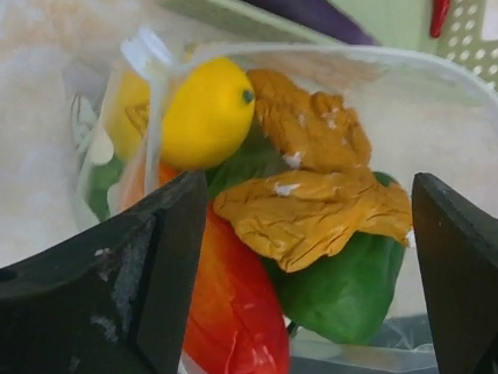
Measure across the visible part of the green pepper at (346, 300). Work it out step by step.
Physical size ≈ 3.9 cm
Endpoints: (334, 256), (357, 342)
Size in the image = √((357 - 334)² + (342 - 256)²) = 89 px
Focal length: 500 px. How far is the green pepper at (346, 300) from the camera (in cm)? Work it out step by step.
Distance = focal length · physical size / size in the image = 500 · 3.9 / 89 = 21.9 cm
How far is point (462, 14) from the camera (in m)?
0.470
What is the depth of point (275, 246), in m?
0.198
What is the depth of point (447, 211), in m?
0.109
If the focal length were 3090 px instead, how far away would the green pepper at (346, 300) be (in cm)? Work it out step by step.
Distance = focal length · physical size / size in the image = 3090 · 3.9 / 89 = 135.4 cm
